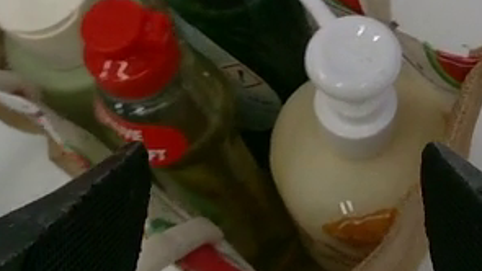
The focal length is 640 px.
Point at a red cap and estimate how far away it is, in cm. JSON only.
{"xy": [129, 43], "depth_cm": 19.5}
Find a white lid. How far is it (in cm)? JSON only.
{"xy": [355, 56], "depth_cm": 20.3}
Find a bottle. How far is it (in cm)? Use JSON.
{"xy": [355, 129], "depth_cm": 22.7}
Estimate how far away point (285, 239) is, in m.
0.34
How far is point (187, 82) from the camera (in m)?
0.22
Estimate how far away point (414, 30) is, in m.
0.42
